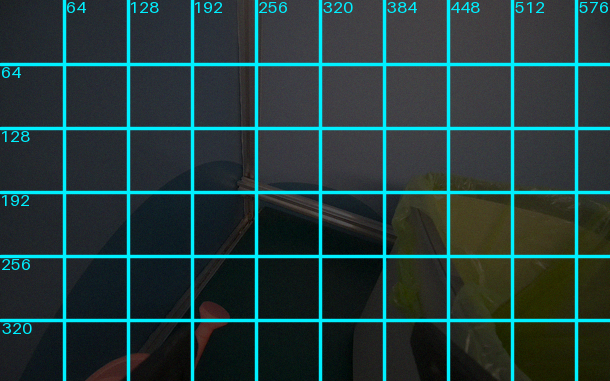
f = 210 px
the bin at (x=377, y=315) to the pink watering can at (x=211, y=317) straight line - 21 centimeters
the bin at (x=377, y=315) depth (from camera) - 28 centimeters
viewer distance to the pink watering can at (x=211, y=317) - 27 centimeters
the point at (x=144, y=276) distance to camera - 33 centimeters
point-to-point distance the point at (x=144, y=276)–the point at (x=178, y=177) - 15 centimeters
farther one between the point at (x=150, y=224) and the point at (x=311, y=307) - The point at (x=311, y=307)
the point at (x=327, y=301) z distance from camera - 44 centimeters
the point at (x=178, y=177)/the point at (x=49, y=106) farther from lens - The point at (x=178, y=177)
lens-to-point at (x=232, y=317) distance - 39 centimeters
